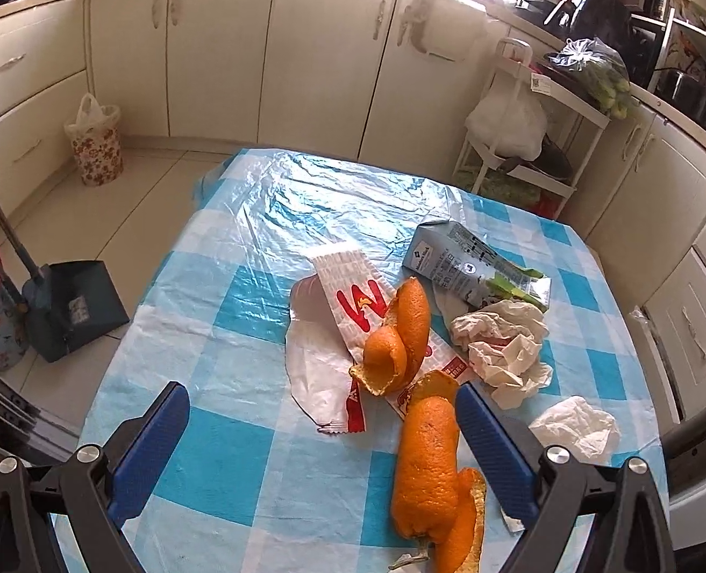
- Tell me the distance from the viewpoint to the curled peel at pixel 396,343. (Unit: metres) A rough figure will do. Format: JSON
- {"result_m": 0.19}
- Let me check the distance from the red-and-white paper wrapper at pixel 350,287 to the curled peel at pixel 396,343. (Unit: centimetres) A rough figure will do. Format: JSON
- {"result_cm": 6}
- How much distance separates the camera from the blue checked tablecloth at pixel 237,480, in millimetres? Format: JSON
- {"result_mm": 140}
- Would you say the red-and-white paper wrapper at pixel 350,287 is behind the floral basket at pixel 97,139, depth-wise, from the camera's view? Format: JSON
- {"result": false}
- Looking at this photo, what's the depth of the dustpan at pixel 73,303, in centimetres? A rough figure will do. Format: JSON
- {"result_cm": 59}
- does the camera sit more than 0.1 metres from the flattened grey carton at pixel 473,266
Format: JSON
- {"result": true}
